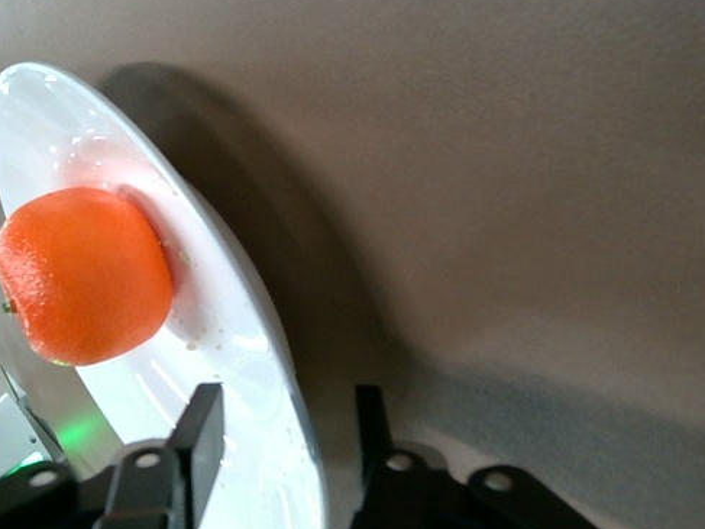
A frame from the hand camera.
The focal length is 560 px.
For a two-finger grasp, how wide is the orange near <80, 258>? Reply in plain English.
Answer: 2.2 inches, roughly.
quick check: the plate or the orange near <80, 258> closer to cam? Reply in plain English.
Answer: The orange, it seems.
